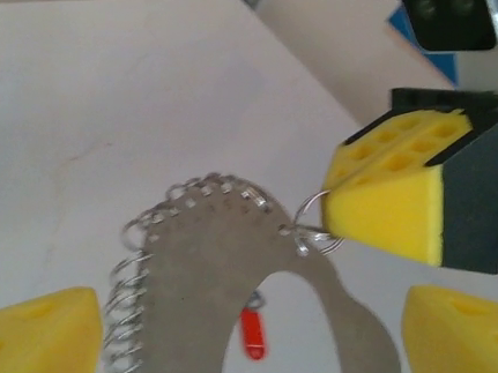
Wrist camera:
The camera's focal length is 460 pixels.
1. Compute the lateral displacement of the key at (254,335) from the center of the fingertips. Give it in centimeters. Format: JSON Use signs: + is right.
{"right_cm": 0.6}
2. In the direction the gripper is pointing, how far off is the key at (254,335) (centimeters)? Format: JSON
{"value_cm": 21.7}
